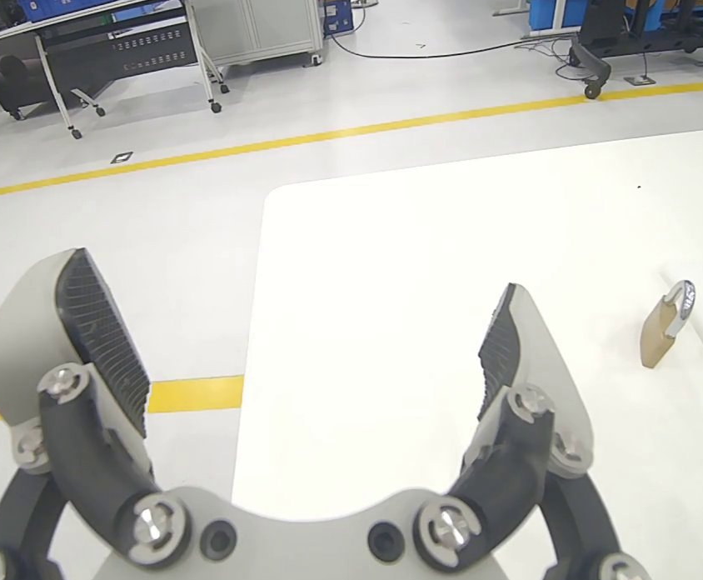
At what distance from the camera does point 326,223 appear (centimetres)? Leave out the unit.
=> 45.0
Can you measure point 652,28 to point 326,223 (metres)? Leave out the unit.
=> 2.892
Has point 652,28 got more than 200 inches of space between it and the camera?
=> No
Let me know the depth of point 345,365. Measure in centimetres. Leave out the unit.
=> 33.2
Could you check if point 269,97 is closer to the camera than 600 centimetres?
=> Yes
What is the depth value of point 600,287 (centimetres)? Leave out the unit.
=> 35.9
